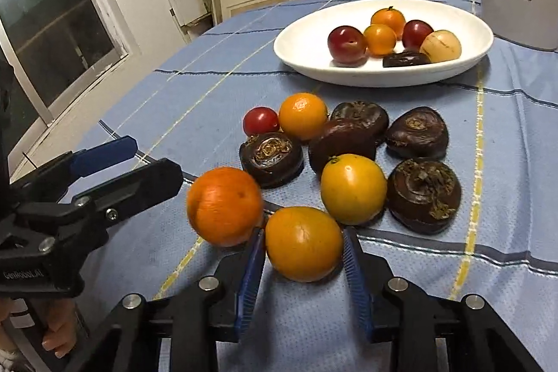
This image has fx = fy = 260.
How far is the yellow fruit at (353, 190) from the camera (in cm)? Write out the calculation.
Actual size ~ 3.5 cm
Opposite edges: (320, 190), (386, 190)
Size in the image = 386 - 320 = 66 px
Depth = focal length * actual size / size in the image = 260 * 3.5 / 66 = 13.8 cm
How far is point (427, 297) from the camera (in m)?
0.07
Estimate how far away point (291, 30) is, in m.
0.32
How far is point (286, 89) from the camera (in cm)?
27.1
